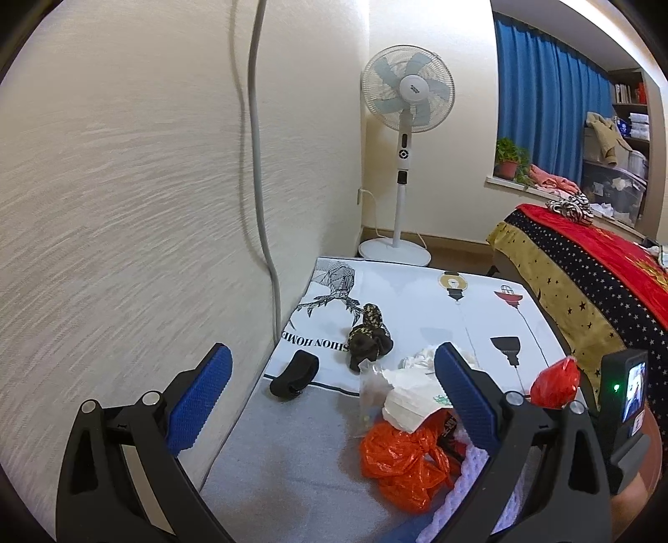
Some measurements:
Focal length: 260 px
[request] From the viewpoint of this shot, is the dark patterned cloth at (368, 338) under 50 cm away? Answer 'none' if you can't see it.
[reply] Yes
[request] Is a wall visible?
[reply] Yes
